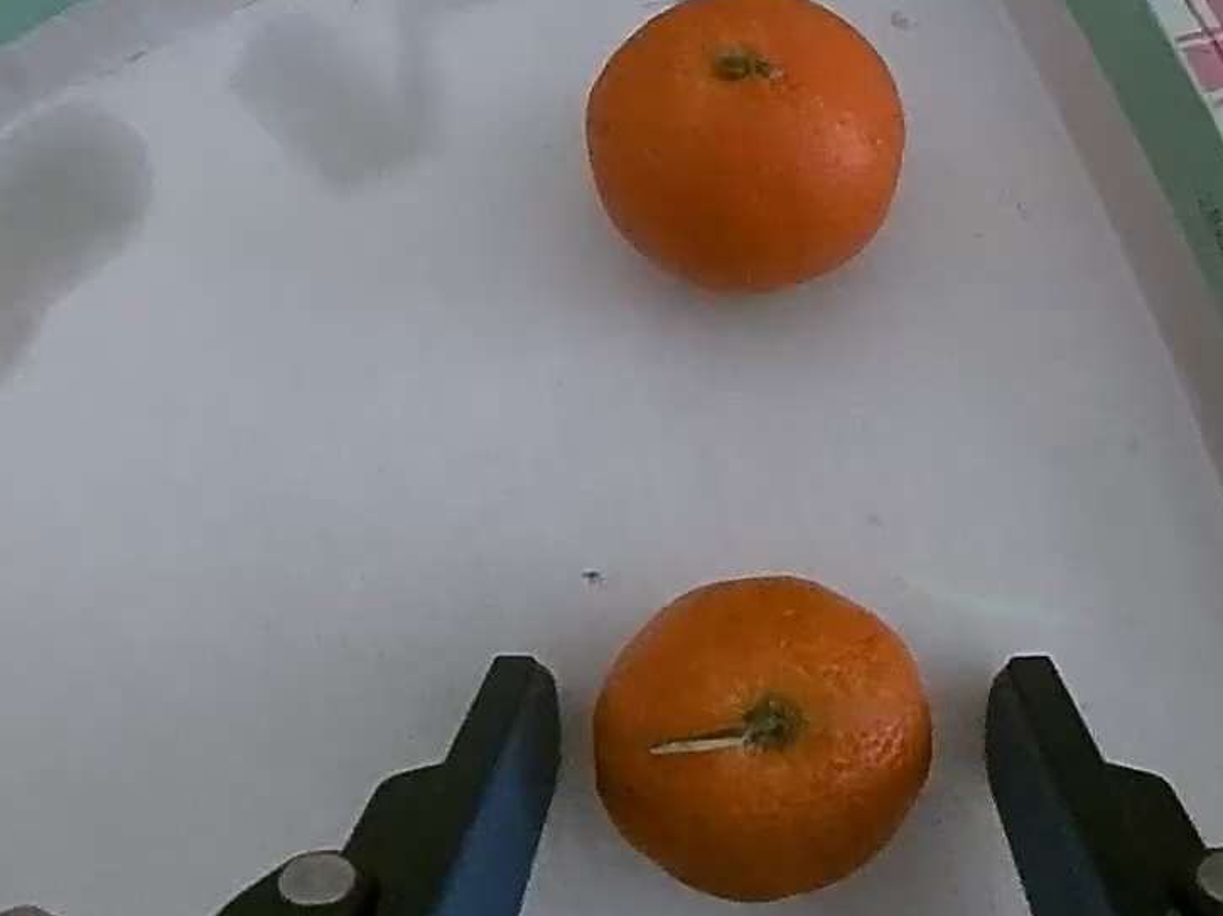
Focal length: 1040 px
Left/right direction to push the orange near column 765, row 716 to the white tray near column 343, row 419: left.
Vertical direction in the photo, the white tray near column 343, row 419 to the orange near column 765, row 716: down.
